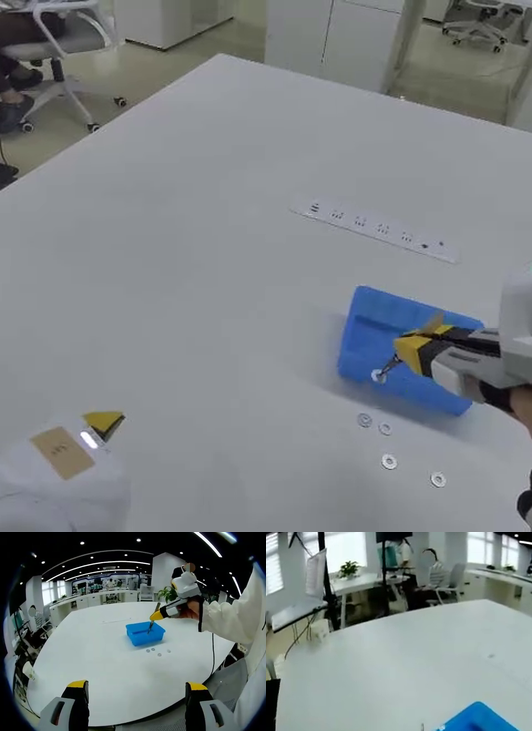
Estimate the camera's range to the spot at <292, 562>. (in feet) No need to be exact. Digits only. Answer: 10
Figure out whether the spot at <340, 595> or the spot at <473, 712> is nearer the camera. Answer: spot at <473, 712>
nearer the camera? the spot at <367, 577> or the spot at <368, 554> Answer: spot at <367, 577>
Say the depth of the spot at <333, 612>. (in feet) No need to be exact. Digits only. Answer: 3
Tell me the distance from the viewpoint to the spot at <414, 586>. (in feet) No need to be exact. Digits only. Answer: 8
